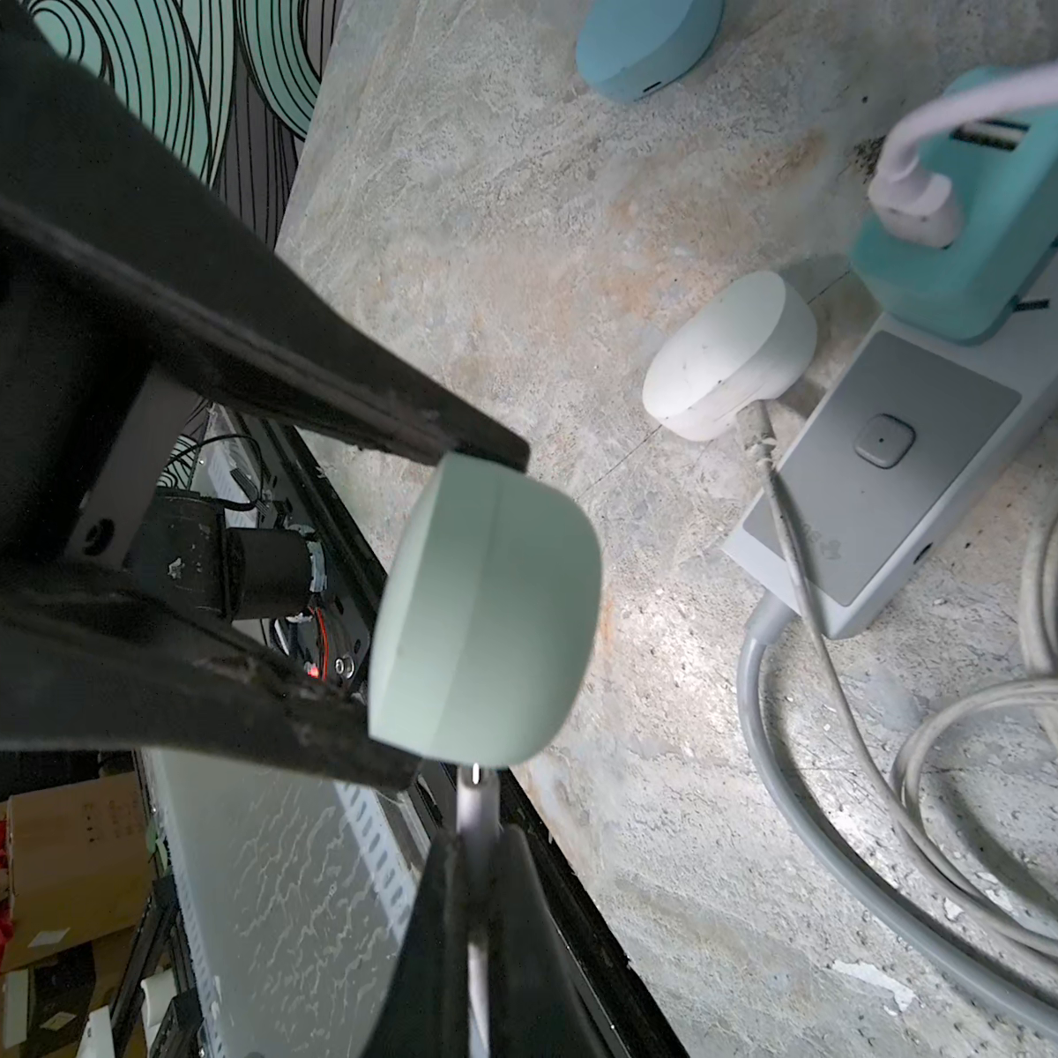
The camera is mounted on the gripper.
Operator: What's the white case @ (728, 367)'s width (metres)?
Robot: Approx. 0.037 metres.
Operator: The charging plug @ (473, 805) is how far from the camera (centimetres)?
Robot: Approx. 8.6 centimetres.
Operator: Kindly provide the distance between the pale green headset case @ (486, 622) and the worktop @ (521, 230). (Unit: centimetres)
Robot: Approx. 29.3 centimetres.
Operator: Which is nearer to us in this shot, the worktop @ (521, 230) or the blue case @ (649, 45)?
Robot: The blue case.
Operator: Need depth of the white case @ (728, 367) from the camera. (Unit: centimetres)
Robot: Approx. 19.8 centimetres.
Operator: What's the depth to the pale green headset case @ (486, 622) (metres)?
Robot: Approx. 0.070 metres.
